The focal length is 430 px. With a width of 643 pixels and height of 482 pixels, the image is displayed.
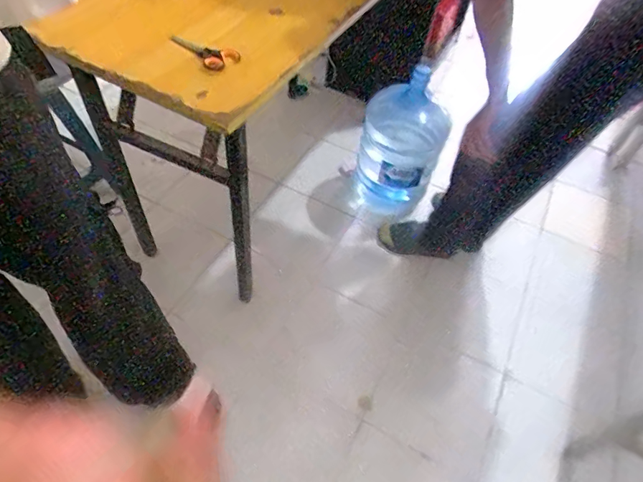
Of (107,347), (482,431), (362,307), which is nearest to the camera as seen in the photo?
(107,347)

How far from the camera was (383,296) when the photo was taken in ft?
4.284

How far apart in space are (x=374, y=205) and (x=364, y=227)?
0.089 m

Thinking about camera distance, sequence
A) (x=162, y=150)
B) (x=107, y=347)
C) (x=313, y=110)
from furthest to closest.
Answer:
(x=313, y=110)
(x=162, y=150)
(x=107, y=347)

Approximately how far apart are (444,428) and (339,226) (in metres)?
0.723

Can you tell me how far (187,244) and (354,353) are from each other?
629 mm

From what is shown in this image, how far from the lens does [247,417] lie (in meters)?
1.216

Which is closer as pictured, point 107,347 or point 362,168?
point 107,347

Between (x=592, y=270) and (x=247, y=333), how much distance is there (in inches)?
42.32

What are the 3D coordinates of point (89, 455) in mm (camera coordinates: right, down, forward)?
(-562, 520, 1044)

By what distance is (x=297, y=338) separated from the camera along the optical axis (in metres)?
1.313

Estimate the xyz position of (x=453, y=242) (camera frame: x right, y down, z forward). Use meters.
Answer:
(0.433, 0.004, 1.419)

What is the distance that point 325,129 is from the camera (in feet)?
5.816

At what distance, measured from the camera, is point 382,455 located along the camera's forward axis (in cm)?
110.4

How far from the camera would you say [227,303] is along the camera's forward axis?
4.498 ft

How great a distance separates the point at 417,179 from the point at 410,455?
31.16 inches

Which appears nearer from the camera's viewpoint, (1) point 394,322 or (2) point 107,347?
(2) point 107,347

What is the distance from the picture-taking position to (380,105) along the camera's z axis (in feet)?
4.732

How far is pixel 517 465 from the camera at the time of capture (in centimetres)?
108.4

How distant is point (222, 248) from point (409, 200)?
2.069 ft

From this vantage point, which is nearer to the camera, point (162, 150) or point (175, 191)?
point (162, 150)

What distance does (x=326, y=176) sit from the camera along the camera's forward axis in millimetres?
1597

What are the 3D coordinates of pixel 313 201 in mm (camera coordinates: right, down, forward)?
(-31, -145, 1601)
